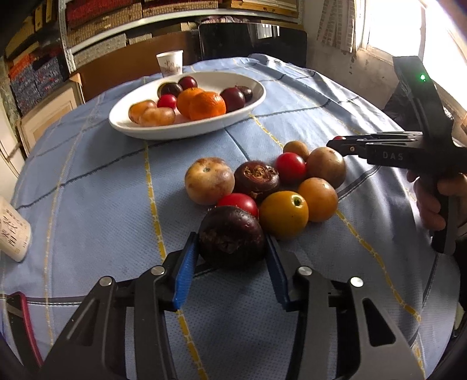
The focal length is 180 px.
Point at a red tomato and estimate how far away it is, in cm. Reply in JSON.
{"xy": [291, 167], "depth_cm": 15.5}
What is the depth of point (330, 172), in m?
0.15
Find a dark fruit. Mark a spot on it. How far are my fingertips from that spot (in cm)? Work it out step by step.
Where the fingertips would meet: at (230, 239), depth ≈ 13.1 cm
Dark fruit: at (231, 234), depth ≈ 10.0 cm
Forward = object depth − fingertip depth = 10.0 − 13.1 = -3.1 cm
Right of the fingertips ≈ 0.0 cm
Down from the fingertips ≈ -1.1 cm
Distance = √(forward² + right² + down²) = √((-3.1)² + 0.0² + (-1.1)²) = 3.3 cm
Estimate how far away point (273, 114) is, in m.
0.26
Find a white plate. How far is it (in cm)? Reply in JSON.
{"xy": [210, 81], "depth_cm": 32.4}
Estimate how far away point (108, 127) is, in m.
0.26
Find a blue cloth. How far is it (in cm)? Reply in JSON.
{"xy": [102, 198], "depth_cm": 16.1}
